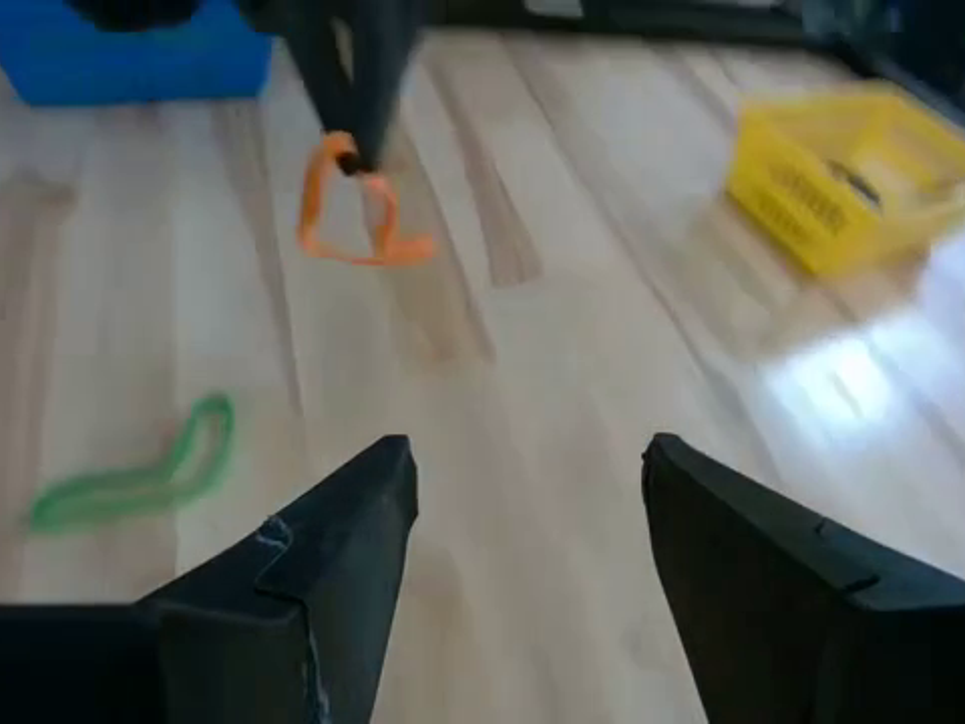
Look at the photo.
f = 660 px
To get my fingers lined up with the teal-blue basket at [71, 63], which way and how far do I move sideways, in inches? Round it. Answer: 9 in left.
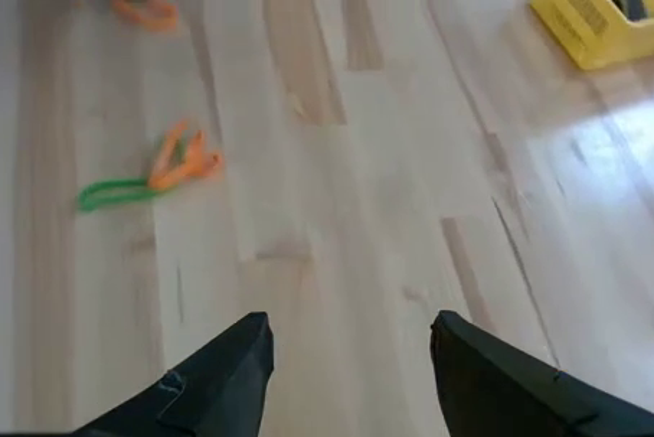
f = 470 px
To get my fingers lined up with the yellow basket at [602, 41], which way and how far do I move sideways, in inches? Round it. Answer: 8 in right.
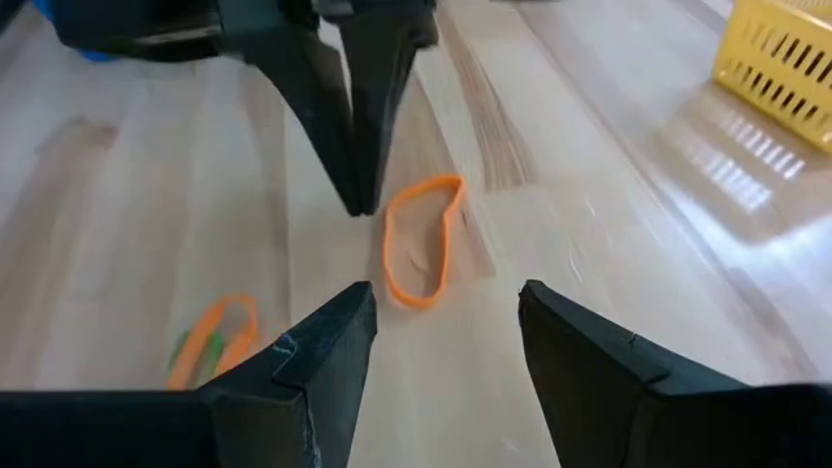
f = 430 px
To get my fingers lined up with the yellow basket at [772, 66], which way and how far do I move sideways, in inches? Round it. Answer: 8 in right.
